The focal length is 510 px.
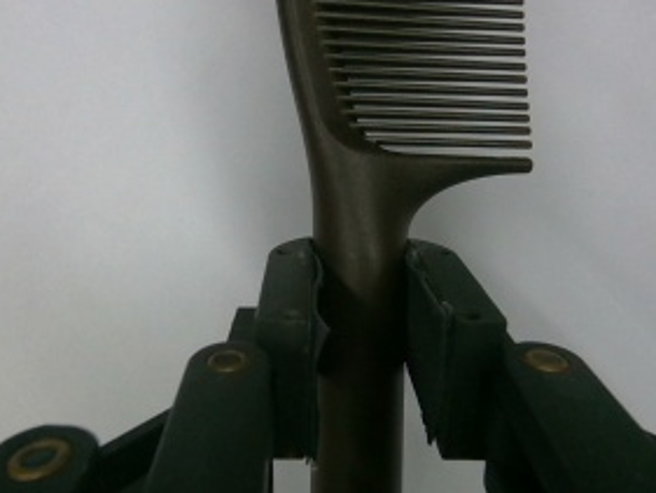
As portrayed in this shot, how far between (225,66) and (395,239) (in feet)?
0.284

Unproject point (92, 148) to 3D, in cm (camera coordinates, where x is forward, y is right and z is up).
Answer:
(14.8, -6.9, 2.9)

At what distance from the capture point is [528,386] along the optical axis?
0.213 feet

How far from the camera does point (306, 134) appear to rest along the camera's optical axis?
99 millimetres

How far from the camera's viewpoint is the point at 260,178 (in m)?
0.147

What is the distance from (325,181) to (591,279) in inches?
3.62

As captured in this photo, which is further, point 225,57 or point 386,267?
point 225,57

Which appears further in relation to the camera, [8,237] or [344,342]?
[8,237]

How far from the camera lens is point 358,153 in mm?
95

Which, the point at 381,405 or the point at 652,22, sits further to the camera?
the point at 652,22

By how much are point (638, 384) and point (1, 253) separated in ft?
0.606

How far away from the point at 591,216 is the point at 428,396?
0.094 metres

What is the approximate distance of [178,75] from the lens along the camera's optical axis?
150mm

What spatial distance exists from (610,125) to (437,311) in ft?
0.354

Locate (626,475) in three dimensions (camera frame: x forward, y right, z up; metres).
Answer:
(0.051, 0.030, -0.023)

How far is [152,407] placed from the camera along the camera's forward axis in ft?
0.459

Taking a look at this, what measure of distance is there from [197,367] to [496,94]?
0.251 ft

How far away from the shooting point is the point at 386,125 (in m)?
0.098

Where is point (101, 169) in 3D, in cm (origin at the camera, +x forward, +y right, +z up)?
(14.7, -6.6, 2.3)

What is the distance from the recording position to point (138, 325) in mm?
142

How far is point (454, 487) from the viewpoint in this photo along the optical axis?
5.44 inches
